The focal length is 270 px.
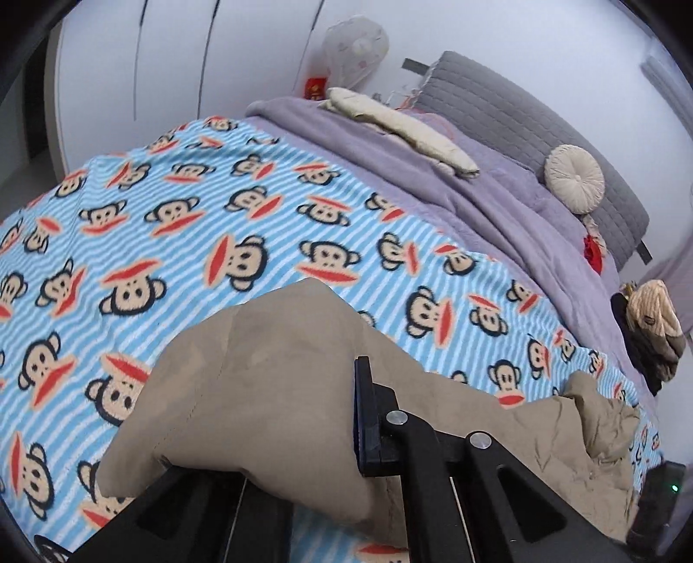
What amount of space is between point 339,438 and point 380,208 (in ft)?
1.267

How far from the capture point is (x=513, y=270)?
18.26 inches

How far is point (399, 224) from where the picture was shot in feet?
1.311

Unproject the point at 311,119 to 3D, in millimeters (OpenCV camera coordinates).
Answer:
(-85, -401, 509)

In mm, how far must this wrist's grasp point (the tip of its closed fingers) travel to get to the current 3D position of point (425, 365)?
154

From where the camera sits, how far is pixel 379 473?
6.5 centimetres

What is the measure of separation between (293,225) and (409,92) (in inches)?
54.26

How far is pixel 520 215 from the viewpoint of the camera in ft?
2.142

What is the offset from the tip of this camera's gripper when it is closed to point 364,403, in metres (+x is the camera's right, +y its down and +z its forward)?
(0.005, 0.003, -0.043)

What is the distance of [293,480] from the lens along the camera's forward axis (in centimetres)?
5.8

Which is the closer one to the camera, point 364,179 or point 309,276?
point 309,276

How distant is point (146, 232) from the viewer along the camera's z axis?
0.233 m

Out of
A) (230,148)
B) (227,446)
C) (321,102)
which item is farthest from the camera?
(321,102)

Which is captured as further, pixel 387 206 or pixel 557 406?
pixel 387 206

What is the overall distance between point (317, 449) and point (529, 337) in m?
0.405

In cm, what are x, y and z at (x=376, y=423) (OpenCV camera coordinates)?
(0.8, 4.0, 7.7)

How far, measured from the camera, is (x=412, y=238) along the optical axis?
1.283 feet

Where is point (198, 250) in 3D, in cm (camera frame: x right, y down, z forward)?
(-15.9, -4.8, 24.8)

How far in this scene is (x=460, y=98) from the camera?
3.561 ft

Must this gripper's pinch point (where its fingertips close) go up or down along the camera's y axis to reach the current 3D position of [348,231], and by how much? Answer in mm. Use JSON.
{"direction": "up", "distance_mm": 119}

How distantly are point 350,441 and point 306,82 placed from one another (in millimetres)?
2000

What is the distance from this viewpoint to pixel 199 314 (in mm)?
211

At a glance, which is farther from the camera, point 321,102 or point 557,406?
point 321,102

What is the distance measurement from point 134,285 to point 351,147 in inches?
19.19

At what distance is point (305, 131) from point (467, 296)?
1.523 feet

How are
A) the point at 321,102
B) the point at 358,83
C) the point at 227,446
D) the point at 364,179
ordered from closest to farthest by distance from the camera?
the point at 227,446, the point at 364,179, the point at 321,102, the point at 358,83

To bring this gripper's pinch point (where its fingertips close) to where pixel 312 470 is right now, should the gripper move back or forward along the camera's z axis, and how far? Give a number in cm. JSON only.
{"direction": "back", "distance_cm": 6.9}
